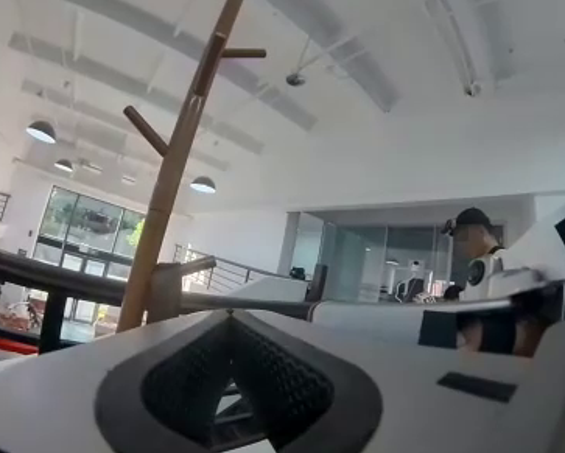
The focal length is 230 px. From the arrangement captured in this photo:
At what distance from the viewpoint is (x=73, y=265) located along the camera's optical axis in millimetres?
4725

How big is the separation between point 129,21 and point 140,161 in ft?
12.484

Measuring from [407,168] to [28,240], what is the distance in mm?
8056

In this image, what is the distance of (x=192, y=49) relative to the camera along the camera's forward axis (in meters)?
2.522

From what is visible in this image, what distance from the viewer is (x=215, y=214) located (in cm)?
584.0

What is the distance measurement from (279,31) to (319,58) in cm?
57.3

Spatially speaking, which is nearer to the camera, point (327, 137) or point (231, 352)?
point (231, 352)

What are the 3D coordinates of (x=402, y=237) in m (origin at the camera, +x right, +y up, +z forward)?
(2.490, -0.260, 4.818)

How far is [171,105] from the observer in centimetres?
363.6

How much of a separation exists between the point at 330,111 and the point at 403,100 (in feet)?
3.687

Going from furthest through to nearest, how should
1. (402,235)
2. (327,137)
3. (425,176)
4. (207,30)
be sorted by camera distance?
(402,235) > (327,137) > (425,176) > (207,30)

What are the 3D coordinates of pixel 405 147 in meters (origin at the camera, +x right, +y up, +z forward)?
(1.815, 1.092, 3.200)

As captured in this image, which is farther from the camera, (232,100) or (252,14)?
(232,100)

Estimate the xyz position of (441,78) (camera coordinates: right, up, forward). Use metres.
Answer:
(2.055, 1.725, 2.393)

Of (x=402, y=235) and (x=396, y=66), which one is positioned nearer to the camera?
(x=396, y=66)

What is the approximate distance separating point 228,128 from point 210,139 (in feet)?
1.701

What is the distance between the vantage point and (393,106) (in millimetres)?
3155

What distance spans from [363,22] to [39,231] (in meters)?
7.723

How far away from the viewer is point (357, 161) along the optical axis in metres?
3.668

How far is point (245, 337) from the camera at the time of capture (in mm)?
96

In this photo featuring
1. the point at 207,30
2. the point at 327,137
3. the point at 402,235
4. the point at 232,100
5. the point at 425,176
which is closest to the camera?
the point at 207,30

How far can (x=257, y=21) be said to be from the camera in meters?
2.076

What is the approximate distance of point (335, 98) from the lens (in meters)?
3.235
